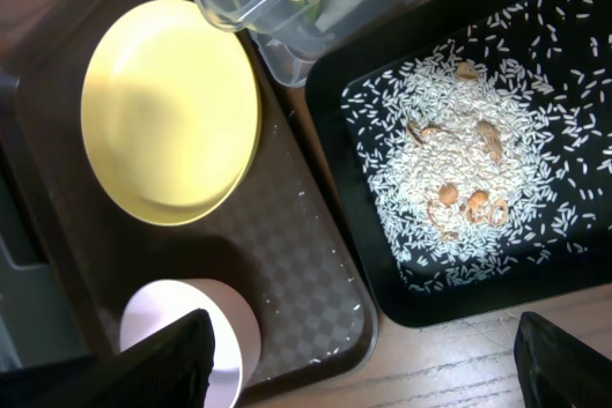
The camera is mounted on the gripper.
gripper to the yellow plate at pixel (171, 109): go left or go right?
left
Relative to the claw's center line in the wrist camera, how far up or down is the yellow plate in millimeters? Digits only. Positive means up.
13
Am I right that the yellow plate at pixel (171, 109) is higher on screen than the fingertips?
yes
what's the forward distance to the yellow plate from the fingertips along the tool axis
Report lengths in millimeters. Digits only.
262
